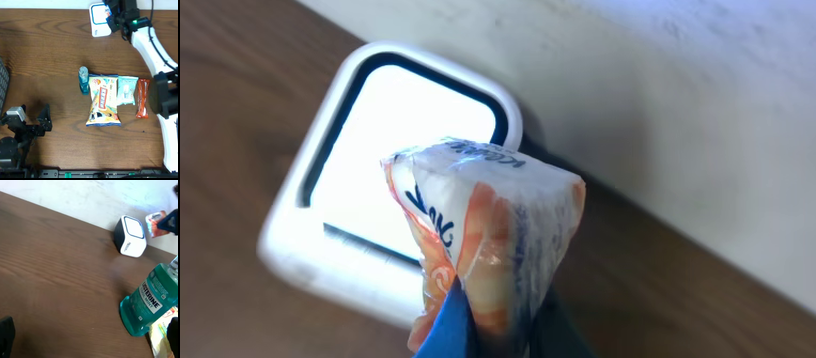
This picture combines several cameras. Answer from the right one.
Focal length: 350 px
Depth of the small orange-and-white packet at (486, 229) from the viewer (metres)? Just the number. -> 0.070
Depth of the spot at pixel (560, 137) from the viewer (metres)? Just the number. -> 0.231
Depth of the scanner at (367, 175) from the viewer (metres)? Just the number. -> 0.142
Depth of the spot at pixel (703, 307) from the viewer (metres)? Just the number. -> 0.252
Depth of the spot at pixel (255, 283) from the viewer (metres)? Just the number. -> 0.181
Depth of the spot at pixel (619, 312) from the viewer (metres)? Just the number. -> 0.233
